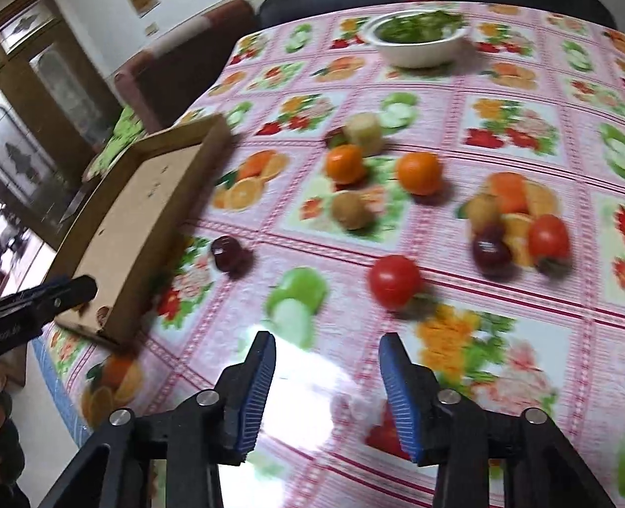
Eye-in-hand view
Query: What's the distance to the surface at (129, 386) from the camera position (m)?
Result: 0.199 meters
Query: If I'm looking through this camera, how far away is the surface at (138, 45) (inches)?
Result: 78.7 inches
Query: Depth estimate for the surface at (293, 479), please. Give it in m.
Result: 0.132 meters
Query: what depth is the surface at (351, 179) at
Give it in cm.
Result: 24.1 centimeters
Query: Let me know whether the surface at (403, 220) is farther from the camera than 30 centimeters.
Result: No
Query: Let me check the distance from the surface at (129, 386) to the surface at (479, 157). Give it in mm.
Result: 347 millimeters
